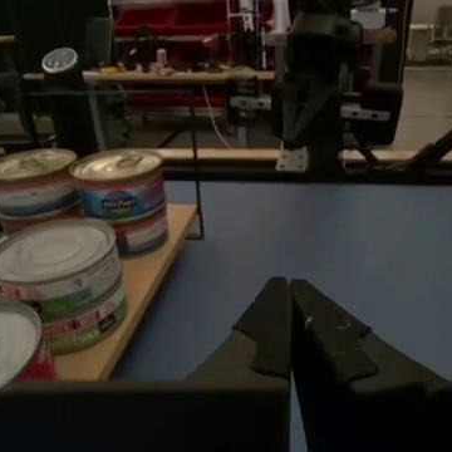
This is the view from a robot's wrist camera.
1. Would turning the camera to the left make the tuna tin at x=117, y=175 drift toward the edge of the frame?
No
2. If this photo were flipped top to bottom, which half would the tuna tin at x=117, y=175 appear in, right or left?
Left
